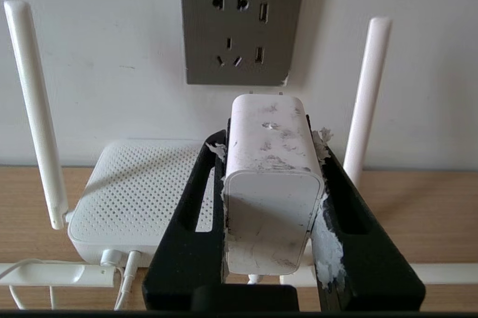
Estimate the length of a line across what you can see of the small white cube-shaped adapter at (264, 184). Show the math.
Physical size ≈ 2.9 cm
Endpoints: (224, 182), (323, 187)
Size in the image = √((323 − 224)² + (187 − 182)²) = 99 px
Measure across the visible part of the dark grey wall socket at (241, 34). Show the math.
Physical size ≈ 8.3 cm
Endpoints: (184, 34), (295, 34)
Size in the image = 295 − 184 = 111 px
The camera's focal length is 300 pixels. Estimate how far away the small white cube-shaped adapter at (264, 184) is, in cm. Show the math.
Depth = focal length × physical size ÷ size in the image = 300 × 2.9 ÷ 99 = 8.8 cm
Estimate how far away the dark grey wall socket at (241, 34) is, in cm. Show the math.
Depth = focal length × physical size ÷ size in the image = 300 × 8.3 ÷ 111 = 22.4 cm
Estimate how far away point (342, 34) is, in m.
0.24
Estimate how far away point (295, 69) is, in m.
0.25
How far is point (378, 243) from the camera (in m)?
0.08
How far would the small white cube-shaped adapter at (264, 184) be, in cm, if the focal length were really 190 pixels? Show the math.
Depth = focal length × physical size ÷ size in the image = 190 × 2.9 ÷ 99 = 5.6 cm
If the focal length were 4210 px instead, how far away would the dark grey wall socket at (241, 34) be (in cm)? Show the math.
Depth = focal length × physical size ÷ size in the image = 4210 × 8.3 ÷ 111 = 314.8 cm
